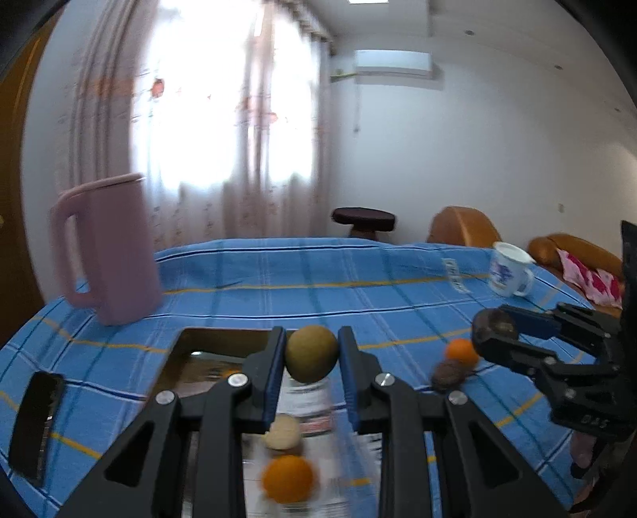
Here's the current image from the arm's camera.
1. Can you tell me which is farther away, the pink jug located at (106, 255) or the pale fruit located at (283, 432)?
The pink jug, by depth.
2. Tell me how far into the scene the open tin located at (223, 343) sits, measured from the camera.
Approximately 23.9 cm.
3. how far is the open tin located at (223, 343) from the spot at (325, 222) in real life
244.4 cm
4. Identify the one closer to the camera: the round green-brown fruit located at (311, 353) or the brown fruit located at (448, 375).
The round green-brown fruit is nearer.
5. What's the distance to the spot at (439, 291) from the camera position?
Close to 41.5 cm.
